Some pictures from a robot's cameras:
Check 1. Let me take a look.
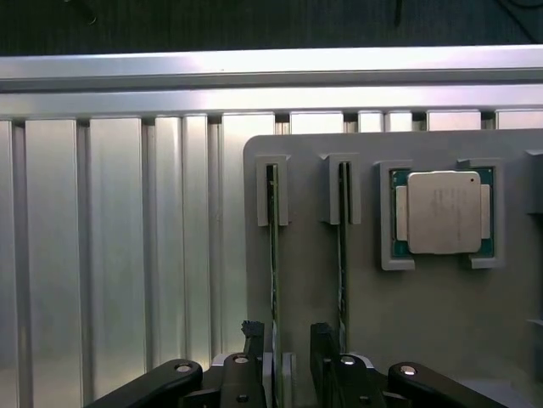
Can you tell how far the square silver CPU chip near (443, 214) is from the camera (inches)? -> 6.8 in
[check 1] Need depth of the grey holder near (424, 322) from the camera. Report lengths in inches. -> 7.3 in
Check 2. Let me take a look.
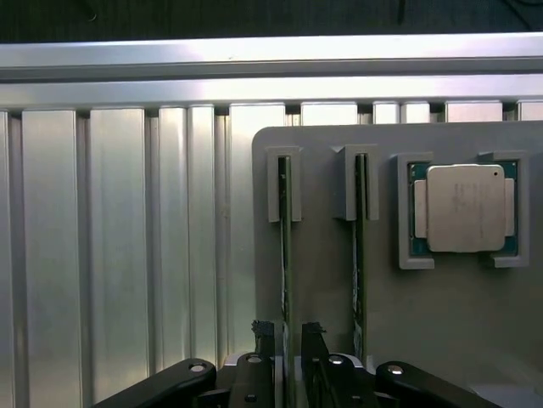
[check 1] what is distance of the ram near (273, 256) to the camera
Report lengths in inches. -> 6.8 in
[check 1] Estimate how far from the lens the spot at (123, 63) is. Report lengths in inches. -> 7.7 in
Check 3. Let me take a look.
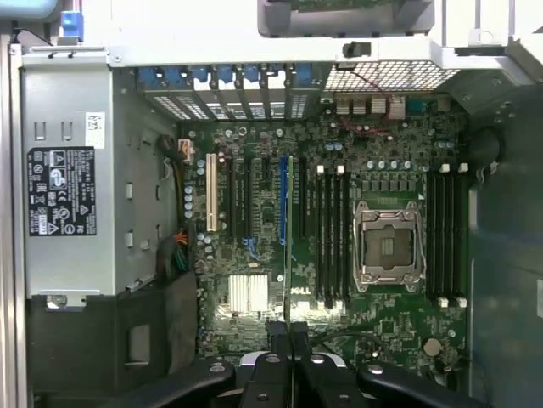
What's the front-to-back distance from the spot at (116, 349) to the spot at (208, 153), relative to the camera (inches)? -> 5.1 in
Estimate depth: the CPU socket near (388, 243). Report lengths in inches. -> 15.0 in
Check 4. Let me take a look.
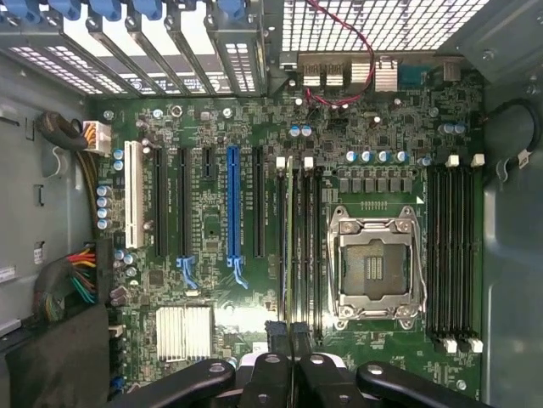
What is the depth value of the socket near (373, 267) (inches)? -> 11.0 in
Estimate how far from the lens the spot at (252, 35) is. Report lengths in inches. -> 6.9 in
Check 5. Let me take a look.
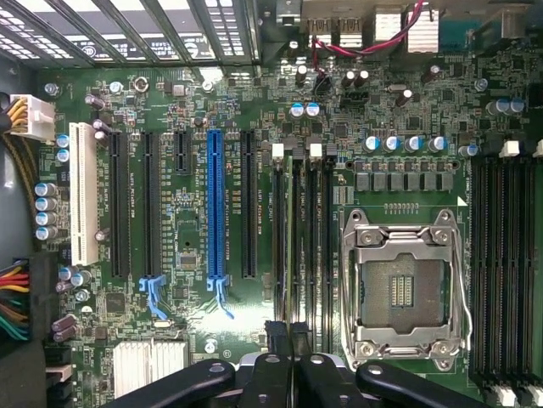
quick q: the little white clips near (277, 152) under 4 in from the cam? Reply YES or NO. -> NO
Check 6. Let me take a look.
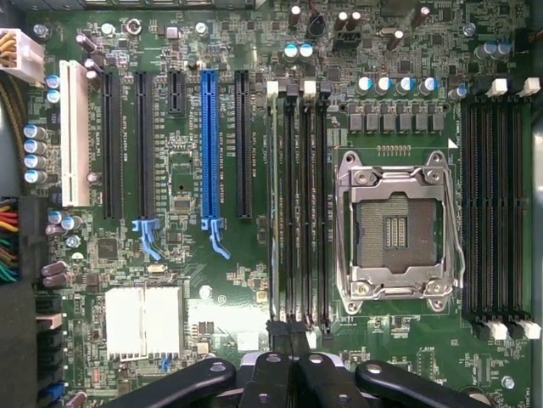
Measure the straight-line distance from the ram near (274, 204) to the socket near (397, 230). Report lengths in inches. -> 3.2 in
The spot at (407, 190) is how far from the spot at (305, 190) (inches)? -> 2.5 in
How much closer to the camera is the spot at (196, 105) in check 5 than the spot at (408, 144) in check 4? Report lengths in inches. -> 2.6 in
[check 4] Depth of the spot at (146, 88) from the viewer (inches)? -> 10.3 in
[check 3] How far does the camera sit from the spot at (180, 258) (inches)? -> 14.0 in
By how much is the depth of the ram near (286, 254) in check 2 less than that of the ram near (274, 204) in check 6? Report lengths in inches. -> 2.0 in
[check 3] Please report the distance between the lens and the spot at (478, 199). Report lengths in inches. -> 14.4 in
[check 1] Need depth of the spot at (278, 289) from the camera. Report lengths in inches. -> 6.9 in
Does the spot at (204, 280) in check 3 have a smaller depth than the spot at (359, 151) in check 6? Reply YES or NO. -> NO
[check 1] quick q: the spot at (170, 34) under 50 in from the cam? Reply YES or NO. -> YES
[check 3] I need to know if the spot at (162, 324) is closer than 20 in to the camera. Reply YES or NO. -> YES
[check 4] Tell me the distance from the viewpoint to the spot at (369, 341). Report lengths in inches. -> 11.1 in
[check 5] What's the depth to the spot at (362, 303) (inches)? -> 8.3 in
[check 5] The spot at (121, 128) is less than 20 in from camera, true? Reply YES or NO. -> YES
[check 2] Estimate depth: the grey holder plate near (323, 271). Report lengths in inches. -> 7.0 in
